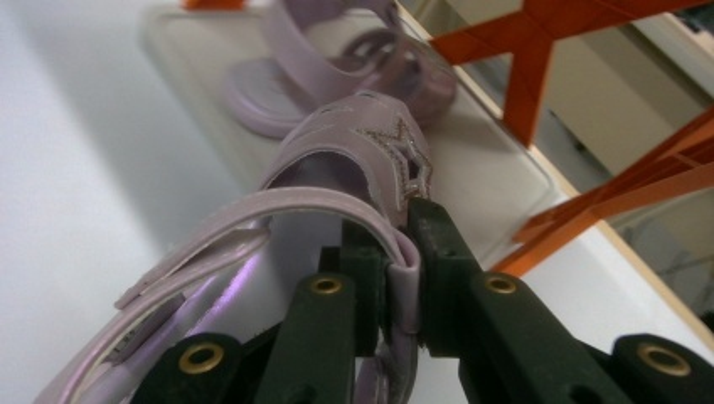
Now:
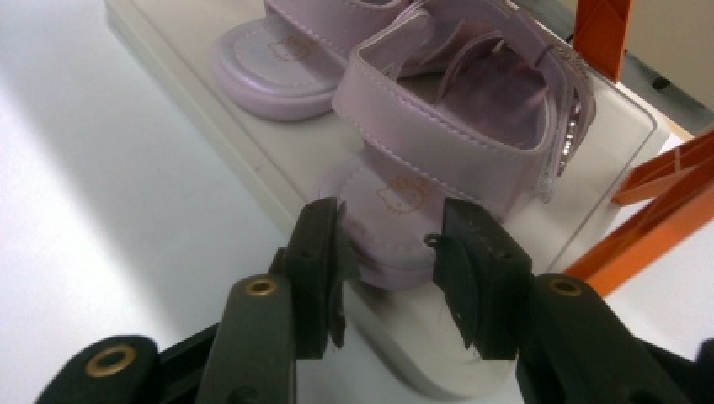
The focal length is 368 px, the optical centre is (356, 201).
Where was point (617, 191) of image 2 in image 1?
[516, 232]
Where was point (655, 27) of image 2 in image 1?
[578, 101]
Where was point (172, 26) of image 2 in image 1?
[184, 45]
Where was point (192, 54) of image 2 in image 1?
[199, 73]
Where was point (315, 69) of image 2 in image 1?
[301, 105]
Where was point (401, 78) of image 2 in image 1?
hidden
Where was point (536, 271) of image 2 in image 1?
hidden
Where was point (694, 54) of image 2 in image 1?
[604, 130]
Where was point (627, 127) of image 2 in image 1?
[531, 184]
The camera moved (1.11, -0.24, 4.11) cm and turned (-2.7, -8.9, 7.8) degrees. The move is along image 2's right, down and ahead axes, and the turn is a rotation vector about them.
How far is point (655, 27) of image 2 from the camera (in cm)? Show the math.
Same point in image 1: (578, 101)
Lens distortion: small
With the camera's turn undone = (578, 101) rotated by (2.7, 8.9, -7.8) degrees = (650, 32)
Parallax in x = 650 - 655 = -5 px, too small to triangulate
Estimated depth ≈ 144.3 cm
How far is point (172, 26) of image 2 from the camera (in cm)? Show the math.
Same point in image 1: (184, 45)
Lens distortion: small
With the camera's turn undone = (184, 45) rotated by (2.7, 8.9, -7.8) degrees = (227, 55)
Parallax in x = 227 - 172 = 55 px
Pixels from centre = 227 - 356 = -129 px
Depth = (focal length * move right - pixels from centre * move ahead) / parallax = (368 * 1.11 - (-129) * 4.11) / 55 = (408.48 - (-530.19)) / 55 = 938.67 / 55 = 17.1 cm
